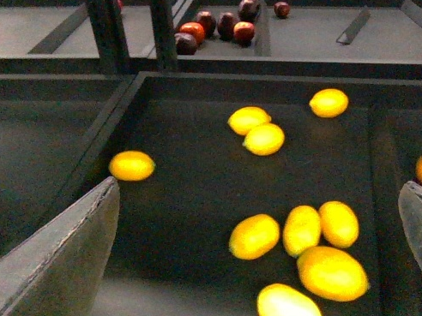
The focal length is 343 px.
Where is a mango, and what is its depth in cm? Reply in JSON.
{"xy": [331, 272], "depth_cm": 45.0}
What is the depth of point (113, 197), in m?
0.094
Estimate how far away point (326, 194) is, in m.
0.637
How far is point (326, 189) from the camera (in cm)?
64.8
